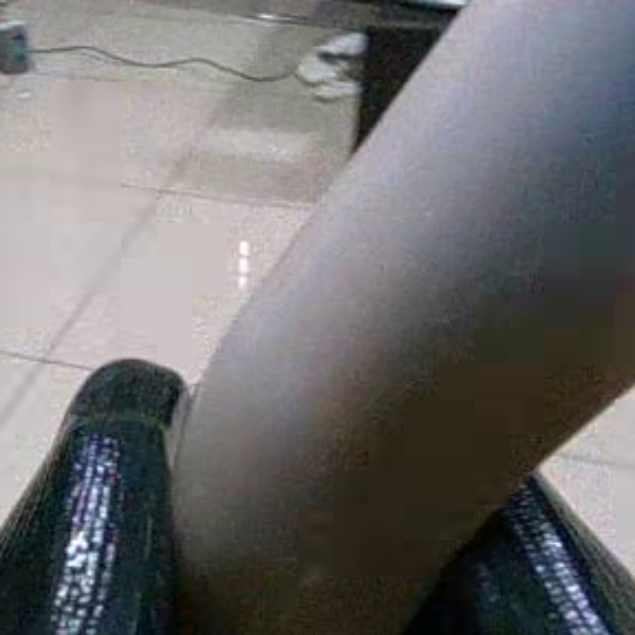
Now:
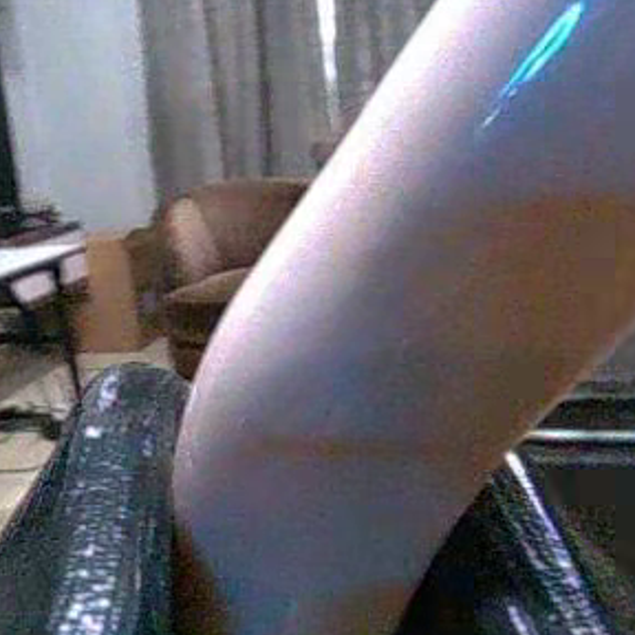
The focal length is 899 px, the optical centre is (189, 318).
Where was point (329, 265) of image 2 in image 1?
moved
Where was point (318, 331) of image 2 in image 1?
moved
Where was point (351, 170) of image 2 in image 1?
on the gripper
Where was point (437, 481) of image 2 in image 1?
on the gripper
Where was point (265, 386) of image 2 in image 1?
moved
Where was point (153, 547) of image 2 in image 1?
on the gripper
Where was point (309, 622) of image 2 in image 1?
moved
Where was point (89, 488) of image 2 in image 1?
on the gripper
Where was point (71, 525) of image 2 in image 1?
on the gripper
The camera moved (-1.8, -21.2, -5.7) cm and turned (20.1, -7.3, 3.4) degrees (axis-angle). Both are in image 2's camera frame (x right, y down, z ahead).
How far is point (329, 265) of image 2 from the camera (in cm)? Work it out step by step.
In image 1: it moved, so can't triangulate
Depth: about 6.0 cm
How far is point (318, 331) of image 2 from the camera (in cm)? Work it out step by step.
In image 1: it moved, so can't triangulate
Depth: about 6.0 cm
